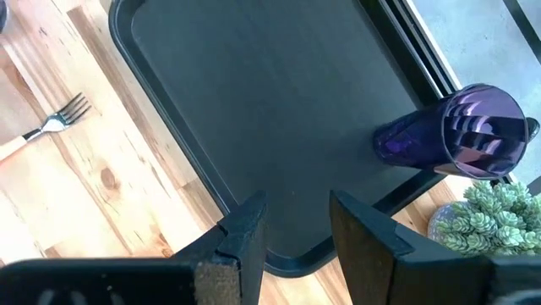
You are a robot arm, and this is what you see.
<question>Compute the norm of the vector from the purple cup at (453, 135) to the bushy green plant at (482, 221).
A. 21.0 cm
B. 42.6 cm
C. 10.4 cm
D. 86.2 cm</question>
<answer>C</answer>
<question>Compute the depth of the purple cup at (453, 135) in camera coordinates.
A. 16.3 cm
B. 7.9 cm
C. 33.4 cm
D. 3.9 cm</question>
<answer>C</answer>
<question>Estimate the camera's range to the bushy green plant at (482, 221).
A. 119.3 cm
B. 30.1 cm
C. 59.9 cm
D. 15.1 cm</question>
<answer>B</answer>
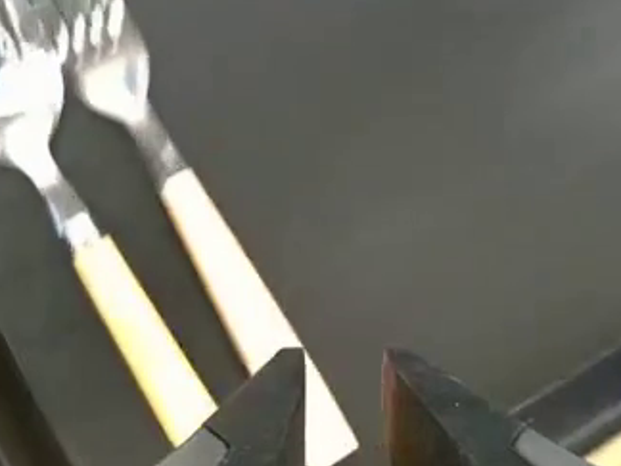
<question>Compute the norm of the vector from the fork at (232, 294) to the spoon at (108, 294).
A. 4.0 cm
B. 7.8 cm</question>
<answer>A</answer>
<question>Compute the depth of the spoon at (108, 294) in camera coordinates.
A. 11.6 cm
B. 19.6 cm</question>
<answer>B</answer>
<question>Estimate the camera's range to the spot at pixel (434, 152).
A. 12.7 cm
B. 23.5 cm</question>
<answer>B</answer>
